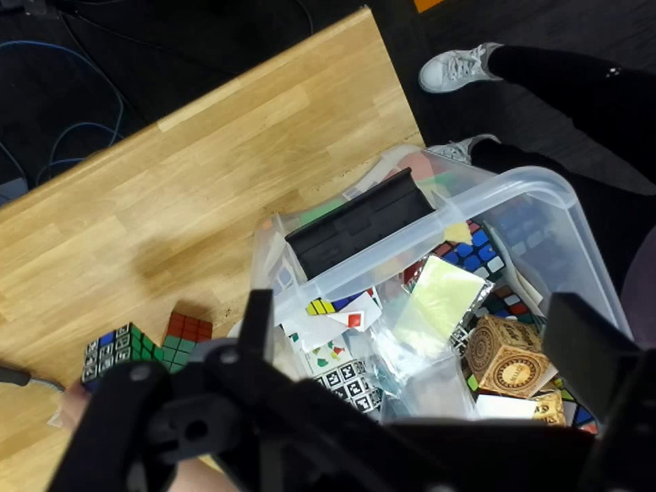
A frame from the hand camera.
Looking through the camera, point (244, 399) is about 9.9 centimetres away.
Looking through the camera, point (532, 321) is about 57.0 centimetres away.
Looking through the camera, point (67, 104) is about 123.8 centimetres away.
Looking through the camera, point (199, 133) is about 58.0 centimetres away.
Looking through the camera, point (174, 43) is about 122.5 centimetres away.
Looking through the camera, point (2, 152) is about 125.4 centimetres away.
